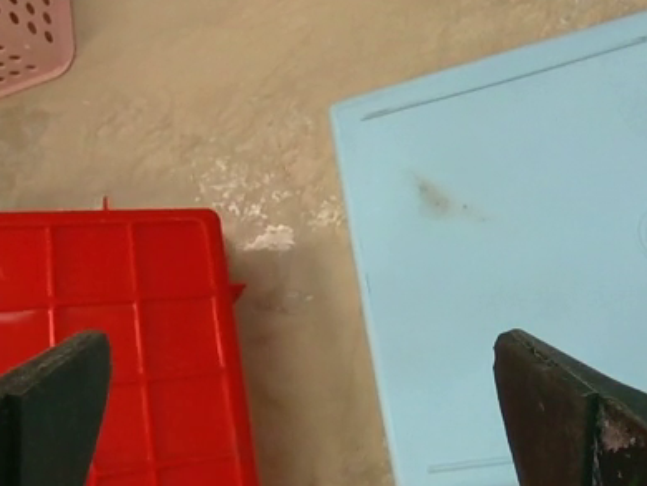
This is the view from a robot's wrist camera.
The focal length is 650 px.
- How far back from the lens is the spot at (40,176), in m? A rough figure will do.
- 0.47 m
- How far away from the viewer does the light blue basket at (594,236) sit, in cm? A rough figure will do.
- 28 cm
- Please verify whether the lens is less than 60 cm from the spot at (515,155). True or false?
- true
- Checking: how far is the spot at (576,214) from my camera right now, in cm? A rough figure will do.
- 28 cm
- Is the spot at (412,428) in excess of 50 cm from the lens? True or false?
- false
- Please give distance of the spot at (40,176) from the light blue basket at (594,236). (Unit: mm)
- 379 mm
